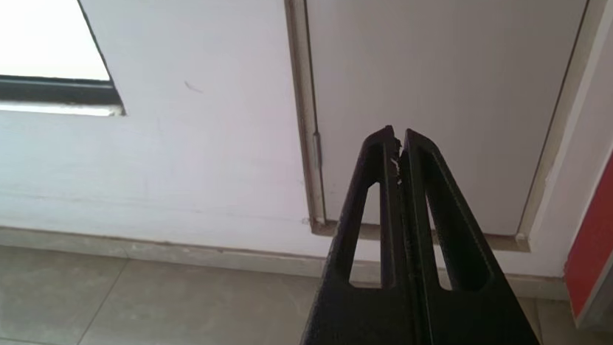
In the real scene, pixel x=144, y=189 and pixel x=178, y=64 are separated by 16.6 inches, point to point.
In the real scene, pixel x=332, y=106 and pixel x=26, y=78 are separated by 29.6 inches, point to point.
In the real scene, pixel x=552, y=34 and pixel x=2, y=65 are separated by 48.5 inches, point to point.
